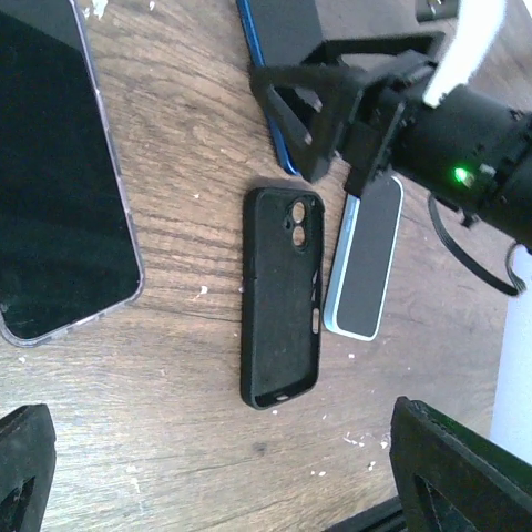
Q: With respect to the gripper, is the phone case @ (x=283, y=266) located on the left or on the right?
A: Right
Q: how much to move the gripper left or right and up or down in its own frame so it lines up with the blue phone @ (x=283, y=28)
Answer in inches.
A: Right by 1.6 inches / up by 3.8 inches
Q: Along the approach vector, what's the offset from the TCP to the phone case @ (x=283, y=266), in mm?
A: 208 millimeters
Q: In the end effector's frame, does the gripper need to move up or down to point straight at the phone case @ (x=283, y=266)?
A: Down
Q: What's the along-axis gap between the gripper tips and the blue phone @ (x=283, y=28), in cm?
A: 25.4 centimeters
